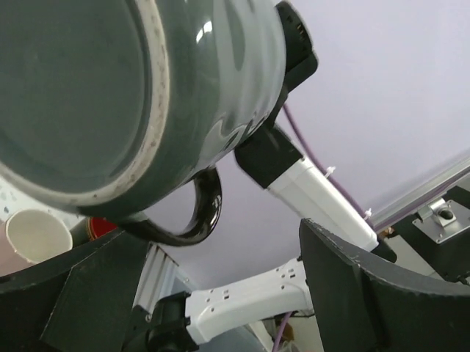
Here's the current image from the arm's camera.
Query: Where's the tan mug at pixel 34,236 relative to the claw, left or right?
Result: Left
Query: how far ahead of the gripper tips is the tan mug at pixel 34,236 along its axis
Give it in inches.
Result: 4.4 inches
